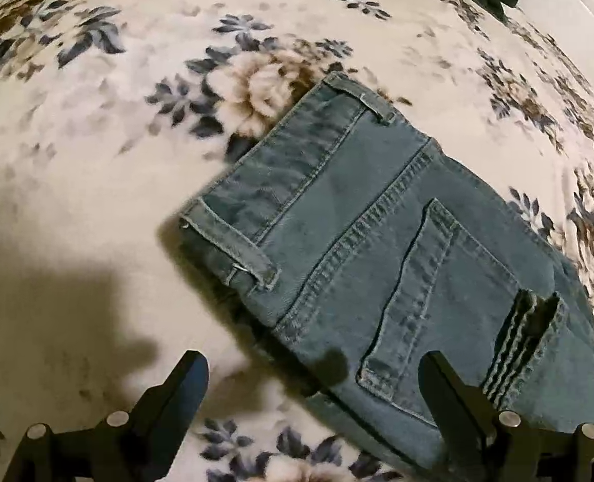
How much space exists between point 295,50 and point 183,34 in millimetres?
110

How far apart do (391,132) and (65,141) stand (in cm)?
24.8

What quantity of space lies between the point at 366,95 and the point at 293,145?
7.5cm

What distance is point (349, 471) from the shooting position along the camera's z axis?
0.188 m

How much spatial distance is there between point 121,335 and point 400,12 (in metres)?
0.509

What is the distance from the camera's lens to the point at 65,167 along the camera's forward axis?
0.579ft

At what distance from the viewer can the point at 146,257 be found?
0.584 ft

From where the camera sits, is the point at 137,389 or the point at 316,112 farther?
the point at 316,112

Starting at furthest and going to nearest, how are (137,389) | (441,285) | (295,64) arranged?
(295,64)
(441,285)
(137,389)

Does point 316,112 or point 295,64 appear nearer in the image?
point 316,112

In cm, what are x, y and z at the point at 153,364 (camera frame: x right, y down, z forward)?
(-8.7, 7.2, 16.4)

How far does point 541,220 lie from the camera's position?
1.018ft

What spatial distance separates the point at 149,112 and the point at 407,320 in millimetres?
238

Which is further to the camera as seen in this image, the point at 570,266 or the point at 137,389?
the point at 570,266

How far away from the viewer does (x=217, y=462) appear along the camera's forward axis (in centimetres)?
17.2

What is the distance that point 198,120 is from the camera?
0.216m

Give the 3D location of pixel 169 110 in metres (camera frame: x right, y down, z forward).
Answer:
(-0.096, -0.100, 0.211)

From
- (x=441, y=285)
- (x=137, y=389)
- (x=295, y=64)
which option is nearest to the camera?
(x=137, y=389)

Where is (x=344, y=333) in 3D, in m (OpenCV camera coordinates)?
(0.028, 0.055, 0.179)

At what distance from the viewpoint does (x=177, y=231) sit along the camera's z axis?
189 millimetres

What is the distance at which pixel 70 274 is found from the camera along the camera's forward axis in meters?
0.161

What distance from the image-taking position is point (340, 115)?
0.704ft

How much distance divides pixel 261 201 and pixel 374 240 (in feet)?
0.255
